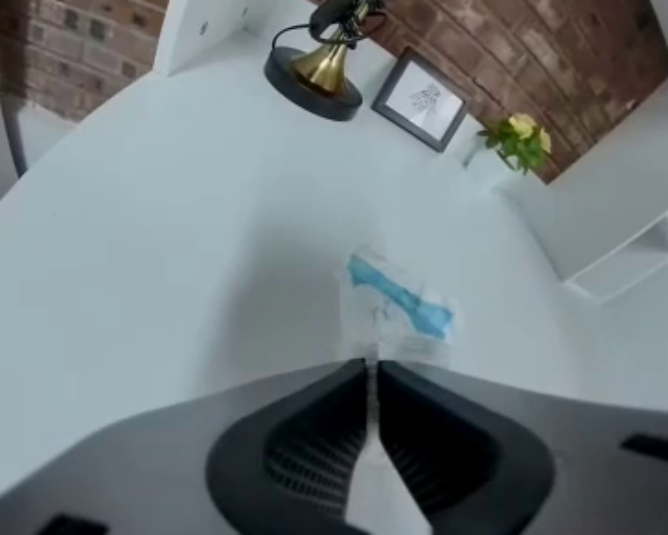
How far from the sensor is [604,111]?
0.409m

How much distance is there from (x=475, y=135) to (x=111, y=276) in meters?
0.547

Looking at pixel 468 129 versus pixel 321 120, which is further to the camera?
pixel 468 129

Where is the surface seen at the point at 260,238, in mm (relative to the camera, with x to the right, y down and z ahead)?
(-46, -18, 172)

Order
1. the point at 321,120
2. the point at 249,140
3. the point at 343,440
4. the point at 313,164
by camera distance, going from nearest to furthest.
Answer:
1. the point at 343,440
2. the point at 249,140
3. the point at 313,164
4. the point at 321,120

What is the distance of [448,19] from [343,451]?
57.2 cm

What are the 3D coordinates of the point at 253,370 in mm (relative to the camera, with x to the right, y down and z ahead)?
(-39, 50, 134)

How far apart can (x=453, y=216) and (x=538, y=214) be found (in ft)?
1.241

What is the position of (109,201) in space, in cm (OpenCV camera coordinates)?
(-12.4, -3.2, 13.0)

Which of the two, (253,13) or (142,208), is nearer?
(142,208)

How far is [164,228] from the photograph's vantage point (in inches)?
5.60

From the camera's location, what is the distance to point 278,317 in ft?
0.506

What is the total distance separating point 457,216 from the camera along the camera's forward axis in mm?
339

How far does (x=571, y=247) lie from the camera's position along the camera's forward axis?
0.449 metres

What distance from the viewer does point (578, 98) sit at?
1.315 feet

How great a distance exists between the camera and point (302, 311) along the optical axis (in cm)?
16.3

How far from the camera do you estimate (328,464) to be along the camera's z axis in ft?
0.293

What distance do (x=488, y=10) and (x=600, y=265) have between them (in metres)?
0.702

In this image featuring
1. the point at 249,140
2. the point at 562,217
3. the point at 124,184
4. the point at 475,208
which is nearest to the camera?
the point at 124,184

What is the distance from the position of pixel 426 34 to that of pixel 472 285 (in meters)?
0.433

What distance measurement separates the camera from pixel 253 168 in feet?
0.645

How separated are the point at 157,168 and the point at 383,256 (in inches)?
6.89

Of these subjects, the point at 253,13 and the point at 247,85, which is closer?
the point at 247,85
